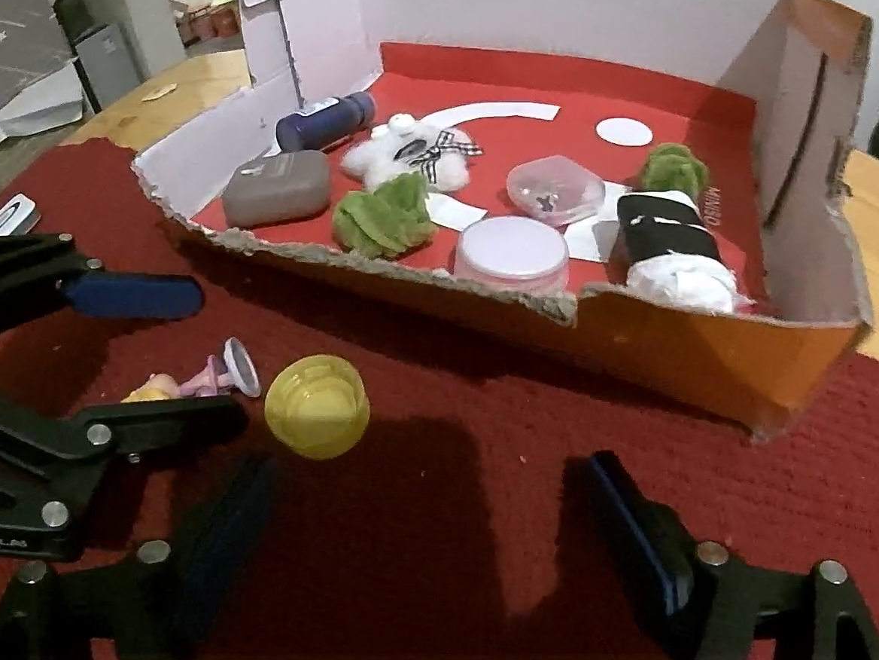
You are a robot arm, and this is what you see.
For the yellow bottle cap at <318, 409> and the cardboard box at <711, 45>, whose distance to the camera is larger?
a) the cardboard box
b) the yellow bottle cap
Answer:
a
Estimate depth: the round white lid at <498, 245>.
a) 16 cm
b) 26 cm
Answer:
a
What does the round white lid at <498, 245> measure across?
a) 2 cm
b) 4 cm
c) 1 cm
d) 8 cm
Answer:
b
Estimate the real-world distance between the yellow bottle cap at <318, 409> and the round white lid at <498, 245>.
a) 15 cm
b) 8 cm
Answer:
b
